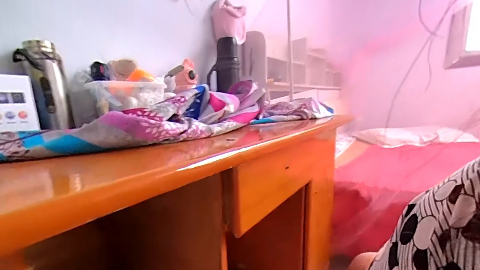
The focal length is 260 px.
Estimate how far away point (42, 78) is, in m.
0.54
